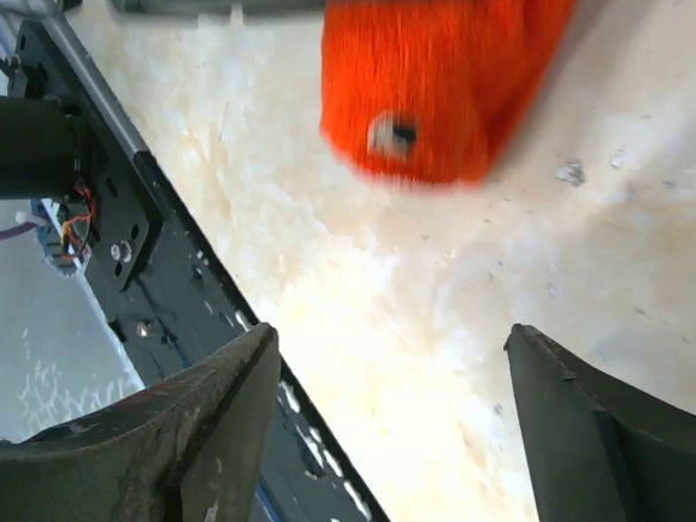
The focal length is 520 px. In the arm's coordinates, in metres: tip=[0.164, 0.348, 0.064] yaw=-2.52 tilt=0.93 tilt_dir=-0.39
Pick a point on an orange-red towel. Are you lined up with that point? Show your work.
Orange-red towel: pixel (438, 57)
Spot straight below the gripper: (481, 304)
Gap right in the image ≈ 0.013 m (measured in the arm's xy plane; from this camera angle, the point appears left of the landing spot)
Gap up in the image ≈ 0.074 m
Image right, in the arm's axes = (cos(yaw), sin(yaw)) = (cos(-2.52), sin(-2.52)) = (-0.813, -0.582)
Image up, in the arm's axes = (-sin(yaw), cos(yaw)) = (0.582, -0.813)
Move = gap right · image right + gap up · image up = 0.013 · (-0.813, -0.582) + 0.074 · (0.582, -0.813) = (0.032, -0.068) m
Target = tip + move = (0.164, 0.348) + (0.032, -0.068) = (0.196, 0.280) m
Length of the move = √(0.032² + (-0.068)²) = 0.075 m
Lined up (within 0.02 m)? 0.075 ≥ 0.02, so no
